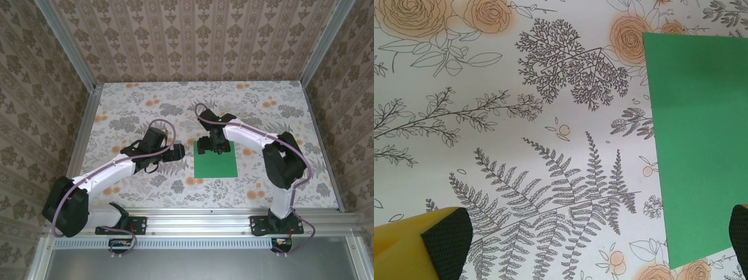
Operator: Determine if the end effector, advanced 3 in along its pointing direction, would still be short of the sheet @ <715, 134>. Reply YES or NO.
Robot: YES
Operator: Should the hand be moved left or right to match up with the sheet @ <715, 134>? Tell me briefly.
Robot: My answer: right.
